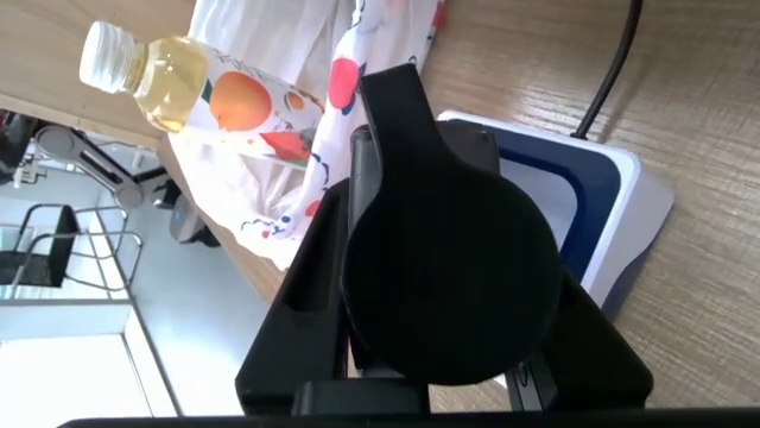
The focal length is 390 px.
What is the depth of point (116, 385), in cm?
229.7
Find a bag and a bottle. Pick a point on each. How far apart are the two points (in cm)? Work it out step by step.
Bag: pixel (321, 42), depth ≈ 36.7 cm
Bottle: pixel (209, 100), depth ≈ 25.7 cm
Difference in the image plane ≈ 10.4 cm
Depth difference = 36.7 - 25.7 = 11.0 cm
Straight-line distance = √(difference in the image plane² + depth difference²) = √(10.4² + 11.0²) = 15.1 cm
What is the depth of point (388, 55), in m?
0.230
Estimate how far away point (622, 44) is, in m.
0.198
